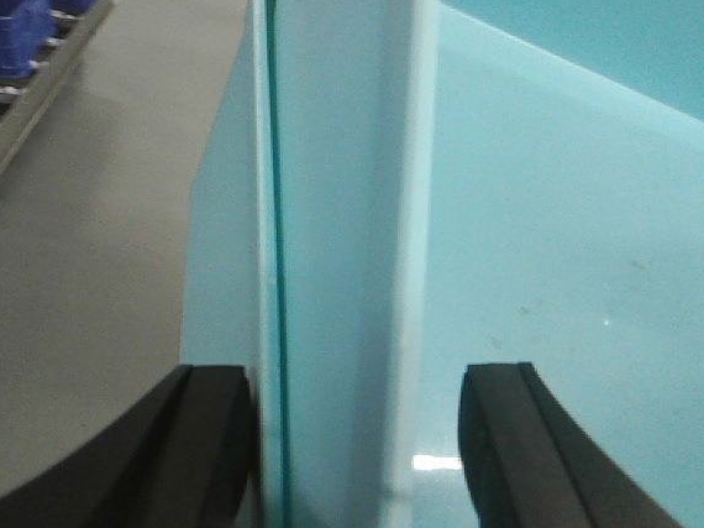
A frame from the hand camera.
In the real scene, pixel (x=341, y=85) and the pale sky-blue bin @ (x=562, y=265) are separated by 146 mm, point to point.
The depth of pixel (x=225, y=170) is 185 mm.
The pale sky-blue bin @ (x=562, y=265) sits 227 mm from the camera.
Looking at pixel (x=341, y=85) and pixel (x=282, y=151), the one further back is pixel (x=282, y=151).
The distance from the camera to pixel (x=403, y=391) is 87 mm.
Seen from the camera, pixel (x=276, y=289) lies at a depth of 122 mm.
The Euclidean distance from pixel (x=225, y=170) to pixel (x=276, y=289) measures 75 mm.
